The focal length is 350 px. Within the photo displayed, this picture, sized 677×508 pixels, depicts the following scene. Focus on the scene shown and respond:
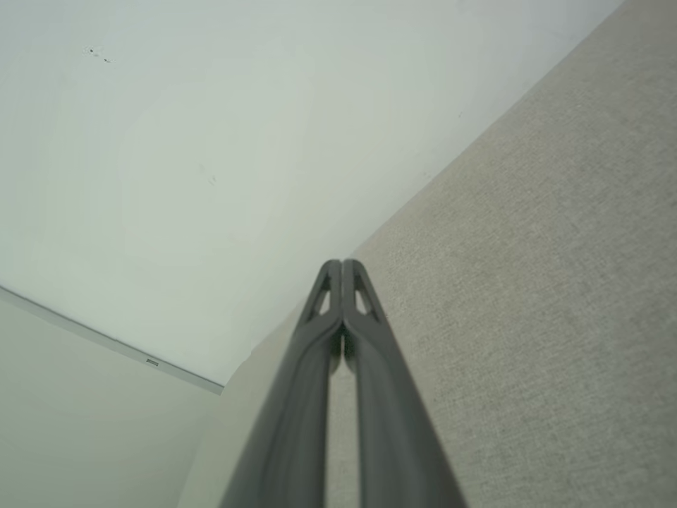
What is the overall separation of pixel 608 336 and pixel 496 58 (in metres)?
0.480

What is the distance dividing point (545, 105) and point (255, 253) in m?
0.617

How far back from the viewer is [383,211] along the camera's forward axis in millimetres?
681

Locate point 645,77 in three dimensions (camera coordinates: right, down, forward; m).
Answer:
(0.220, -0.126, 0.236)

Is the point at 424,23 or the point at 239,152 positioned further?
the point at 239,152

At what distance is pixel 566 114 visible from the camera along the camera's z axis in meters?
0.286

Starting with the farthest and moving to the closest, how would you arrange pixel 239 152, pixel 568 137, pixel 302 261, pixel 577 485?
pixel 302 261 → pixel 239 152 → pixel 568 137 → pixel 577 485

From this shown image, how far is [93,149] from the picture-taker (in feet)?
2.229

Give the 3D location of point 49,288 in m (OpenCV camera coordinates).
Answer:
(-0.750, 0.089, 0.883)

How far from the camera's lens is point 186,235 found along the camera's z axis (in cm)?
78.0

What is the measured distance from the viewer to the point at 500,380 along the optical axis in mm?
206

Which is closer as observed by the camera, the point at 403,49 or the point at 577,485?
the point at 577,485

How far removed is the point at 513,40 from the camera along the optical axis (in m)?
0.486

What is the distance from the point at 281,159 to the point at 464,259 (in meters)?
0.449

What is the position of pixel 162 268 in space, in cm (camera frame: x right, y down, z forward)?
(-43.4, 3.5, 85.3)

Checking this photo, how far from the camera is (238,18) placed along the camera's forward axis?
520 mm

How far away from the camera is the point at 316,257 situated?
0.767 meters

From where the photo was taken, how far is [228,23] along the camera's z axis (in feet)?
1.722

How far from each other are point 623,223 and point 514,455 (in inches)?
5.61

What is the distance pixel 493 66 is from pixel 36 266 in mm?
1082

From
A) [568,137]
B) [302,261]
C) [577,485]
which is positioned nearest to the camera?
[577,485]

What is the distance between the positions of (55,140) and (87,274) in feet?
1.125
